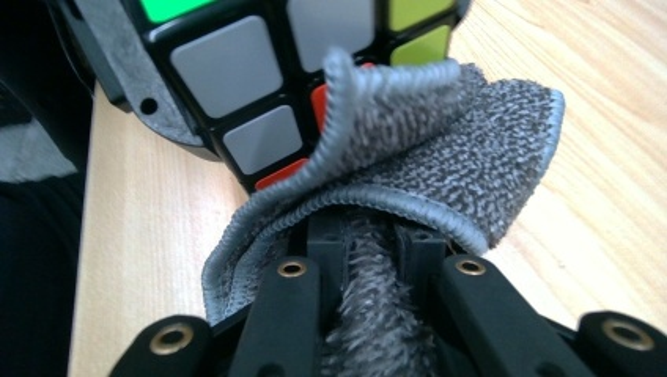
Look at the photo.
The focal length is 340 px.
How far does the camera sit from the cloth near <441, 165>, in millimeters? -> Estimated at 82 millimeters.
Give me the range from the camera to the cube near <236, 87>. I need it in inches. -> 3.6 inches.
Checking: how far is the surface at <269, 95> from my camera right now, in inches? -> Estimated at 3.9 inches.
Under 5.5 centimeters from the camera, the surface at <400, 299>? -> no
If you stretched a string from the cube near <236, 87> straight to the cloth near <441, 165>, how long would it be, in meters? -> I'd say 0.057 meters.
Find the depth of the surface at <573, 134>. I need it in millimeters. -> Close to 221 millimeters.
